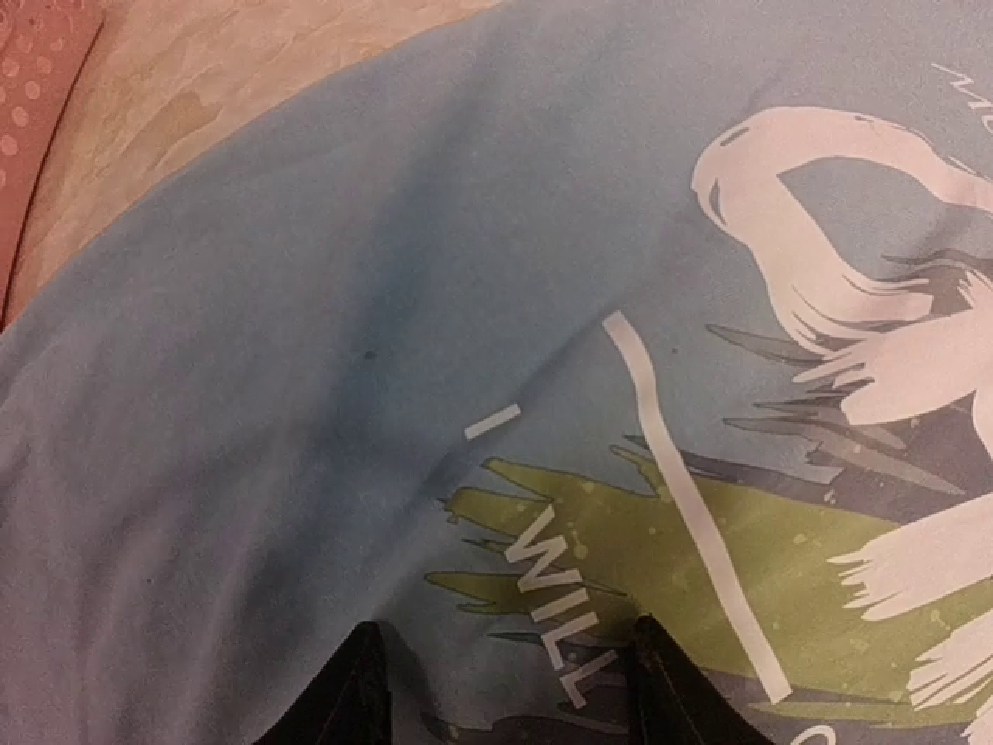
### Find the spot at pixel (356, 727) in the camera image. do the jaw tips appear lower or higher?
Higher

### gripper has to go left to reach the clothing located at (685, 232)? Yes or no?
No

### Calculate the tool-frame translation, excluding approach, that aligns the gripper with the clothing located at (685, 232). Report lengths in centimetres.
Right by 4.0 centimetres / up by 6.5 centimetres

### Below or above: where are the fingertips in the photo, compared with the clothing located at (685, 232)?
Below

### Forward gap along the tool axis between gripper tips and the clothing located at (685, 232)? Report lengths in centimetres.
5.3 centimetres

